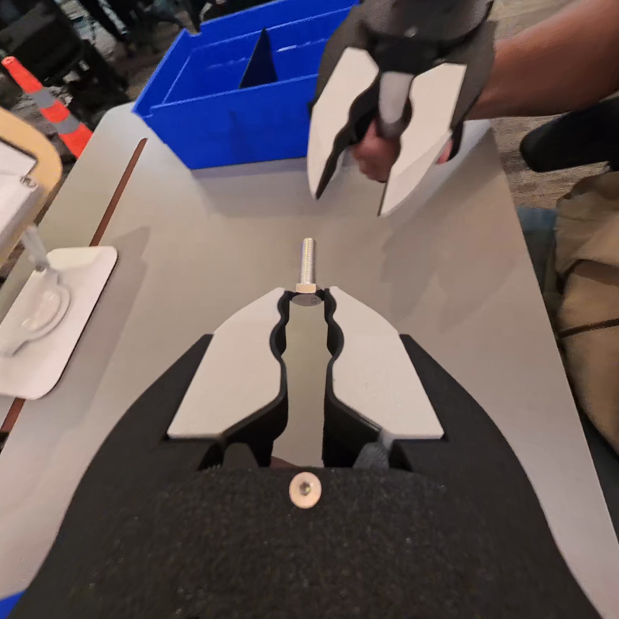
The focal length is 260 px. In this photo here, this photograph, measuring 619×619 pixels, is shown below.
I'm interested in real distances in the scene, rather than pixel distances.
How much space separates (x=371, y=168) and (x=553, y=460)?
26.9 cm

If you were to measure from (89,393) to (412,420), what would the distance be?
0.385 metres

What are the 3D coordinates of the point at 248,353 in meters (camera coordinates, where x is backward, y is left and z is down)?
(-0.086, 0.020, 0.015)

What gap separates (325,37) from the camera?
15.78 inches

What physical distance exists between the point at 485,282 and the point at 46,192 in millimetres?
486

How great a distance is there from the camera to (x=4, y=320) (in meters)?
0.392

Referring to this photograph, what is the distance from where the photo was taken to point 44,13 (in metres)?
1.756

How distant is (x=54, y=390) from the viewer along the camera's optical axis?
32.4cm

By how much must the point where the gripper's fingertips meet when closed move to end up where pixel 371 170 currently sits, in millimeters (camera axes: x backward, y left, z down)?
(-91, -57, -116)

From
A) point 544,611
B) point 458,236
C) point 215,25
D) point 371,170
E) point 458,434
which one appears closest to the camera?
point 544,611

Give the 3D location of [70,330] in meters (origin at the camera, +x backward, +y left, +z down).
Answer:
(-0.354, 0.326, 0.029)

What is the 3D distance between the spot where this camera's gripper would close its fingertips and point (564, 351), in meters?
0.362

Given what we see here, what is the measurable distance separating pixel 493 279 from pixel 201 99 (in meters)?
0.392

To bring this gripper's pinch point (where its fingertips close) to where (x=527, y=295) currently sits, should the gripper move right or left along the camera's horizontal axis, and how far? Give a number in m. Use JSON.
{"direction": "right", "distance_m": 0.201}

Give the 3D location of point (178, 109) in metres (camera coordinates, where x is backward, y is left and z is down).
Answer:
(-0.337, 0.170, -0.259)

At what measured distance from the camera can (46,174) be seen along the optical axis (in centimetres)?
30.1

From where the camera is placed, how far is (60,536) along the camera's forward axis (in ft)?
0.152

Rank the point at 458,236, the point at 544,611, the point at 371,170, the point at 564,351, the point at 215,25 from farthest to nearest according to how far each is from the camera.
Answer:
1. the point at 215,25
2. the point at 564,351
3. the point at 458,236
4. the point at 371,170
5. the point at 544,611

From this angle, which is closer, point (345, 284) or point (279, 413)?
point (279, 413)

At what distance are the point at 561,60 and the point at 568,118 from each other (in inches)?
5.10

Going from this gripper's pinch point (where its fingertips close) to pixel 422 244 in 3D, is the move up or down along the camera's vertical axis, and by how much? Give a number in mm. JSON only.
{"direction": "up", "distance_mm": 61}

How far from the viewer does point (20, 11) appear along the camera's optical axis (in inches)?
65.62

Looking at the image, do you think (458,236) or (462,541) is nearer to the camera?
(462,541)

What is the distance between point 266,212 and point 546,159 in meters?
0.378

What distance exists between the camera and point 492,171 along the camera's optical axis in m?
0.299

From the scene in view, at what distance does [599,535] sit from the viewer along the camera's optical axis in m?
0.169

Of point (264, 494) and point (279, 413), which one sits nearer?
point (264, 494)
